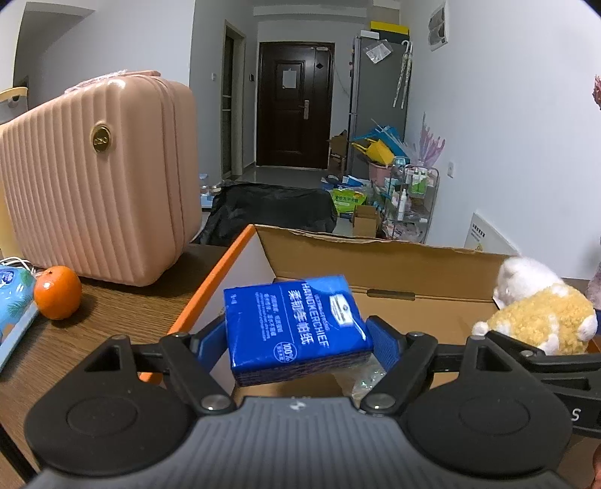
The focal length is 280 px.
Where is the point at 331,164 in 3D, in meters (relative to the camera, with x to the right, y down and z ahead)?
(0.513, -1.361, 4.236)

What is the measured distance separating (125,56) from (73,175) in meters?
2.846

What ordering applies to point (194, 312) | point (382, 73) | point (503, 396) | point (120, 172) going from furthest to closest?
1. point (382, 73)
2. point (120, 172)
3. point (194, 312)
4. point (503, 396)

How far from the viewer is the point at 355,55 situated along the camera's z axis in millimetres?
2170

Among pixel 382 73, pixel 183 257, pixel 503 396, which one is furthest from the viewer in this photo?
pixel 382 73

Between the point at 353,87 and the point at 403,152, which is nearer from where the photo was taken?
the point at 403,152

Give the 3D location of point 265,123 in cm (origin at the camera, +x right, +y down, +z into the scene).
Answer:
(-54.7, -208.3, 422.7)

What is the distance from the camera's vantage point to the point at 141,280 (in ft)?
0.888

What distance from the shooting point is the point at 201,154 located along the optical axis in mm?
2613

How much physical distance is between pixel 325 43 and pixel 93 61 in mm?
3290

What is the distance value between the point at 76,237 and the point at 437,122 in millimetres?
2039

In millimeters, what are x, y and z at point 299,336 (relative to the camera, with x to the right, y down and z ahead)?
(0, 40, 129)

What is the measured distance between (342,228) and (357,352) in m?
2.110

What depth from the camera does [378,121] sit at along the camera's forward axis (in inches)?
96.77

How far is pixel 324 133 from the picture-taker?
13.853 ft

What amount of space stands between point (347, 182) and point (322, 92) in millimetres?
2227

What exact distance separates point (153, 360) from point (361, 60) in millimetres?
2873

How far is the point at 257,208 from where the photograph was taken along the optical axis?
1087 mm

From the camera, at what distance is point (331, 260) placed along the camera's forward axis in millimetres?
303

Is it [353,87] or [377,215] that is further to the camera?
[353,87]

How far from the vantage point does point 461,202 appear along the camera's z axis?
1322 mm

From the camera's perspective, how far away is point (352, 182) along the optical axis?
2601 millimetres

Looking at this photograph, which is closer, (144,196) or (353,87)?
(144,196)
